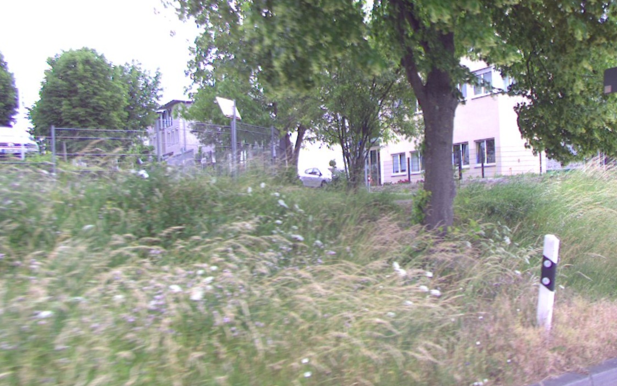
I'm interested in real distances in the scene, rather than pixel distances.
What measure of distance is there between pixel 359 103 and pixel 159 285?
10.2 metres

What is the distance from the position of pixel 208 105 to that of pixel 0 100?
35.1 meters

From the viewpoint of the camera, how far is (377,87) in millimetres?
14943

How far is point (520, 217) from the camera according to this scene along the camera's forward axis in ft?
35.5

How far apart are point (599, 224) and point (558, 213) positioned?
0.83 metres

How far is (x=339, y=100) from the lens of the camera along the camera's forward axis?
1614 cm

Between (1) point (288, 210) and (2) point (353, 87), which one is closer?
(1) point (288, 210)

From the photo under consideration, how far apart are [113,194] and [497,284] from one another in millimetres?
4968

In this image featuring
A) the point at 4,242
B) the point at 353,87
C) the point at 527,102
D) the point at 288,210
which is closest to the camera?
the point at 4,242

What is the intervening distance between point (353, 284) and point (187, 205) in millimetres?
2644

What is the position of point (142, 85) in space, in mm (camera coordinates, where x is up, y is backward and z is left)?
(9333, -51378, 14957)

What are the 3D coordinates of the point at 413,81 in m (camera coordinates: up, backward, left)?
(1.46, -7.40, -1.44)

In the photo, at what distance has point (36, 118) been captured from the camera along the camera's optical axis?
41646 mm

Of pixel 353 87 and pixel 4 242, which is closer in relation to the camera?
pixel 4 242

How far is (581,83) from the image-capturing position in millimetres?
7450

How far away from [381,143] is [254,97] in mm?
5990

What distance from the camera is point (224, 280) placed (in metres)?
5.50

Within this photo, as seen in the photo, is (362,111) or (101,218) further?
(362,111)

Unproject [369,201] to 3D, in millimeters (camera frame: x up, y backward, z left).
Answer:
(-151, -10180, -1159)

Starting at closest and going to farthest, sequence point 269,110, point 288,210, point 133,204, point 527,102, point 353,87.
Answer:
point 133,204 < point 288,210 < point 527,102 < point 353,87 < point 269,110

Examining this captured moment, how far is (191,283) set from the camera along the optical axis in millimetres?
5684

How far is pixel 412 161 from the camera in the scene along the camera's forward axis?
34.4m

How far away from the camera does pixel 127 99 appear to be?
5032 cm
